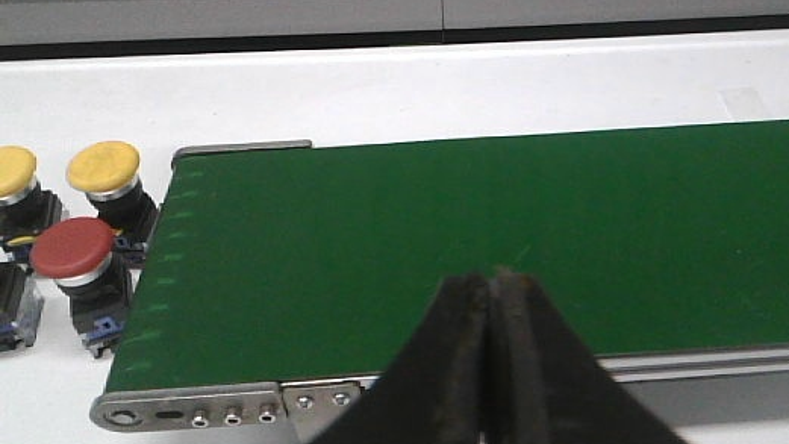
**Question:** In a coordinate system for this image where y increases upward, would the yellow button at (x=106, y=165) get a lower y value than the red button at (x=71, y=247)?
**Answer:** no

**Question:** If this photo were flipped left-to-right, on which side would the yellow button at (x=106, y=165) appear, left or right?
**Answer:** right

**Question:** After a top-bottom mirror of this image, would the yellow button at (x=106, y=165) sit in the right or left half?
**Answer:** left

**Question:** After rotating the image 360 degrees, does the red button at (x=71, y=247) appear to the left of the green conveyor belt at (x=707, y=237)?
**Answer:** yes

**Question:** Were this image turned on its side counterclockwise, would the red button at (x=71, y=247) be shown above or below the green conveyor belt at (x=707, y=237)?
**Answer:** below

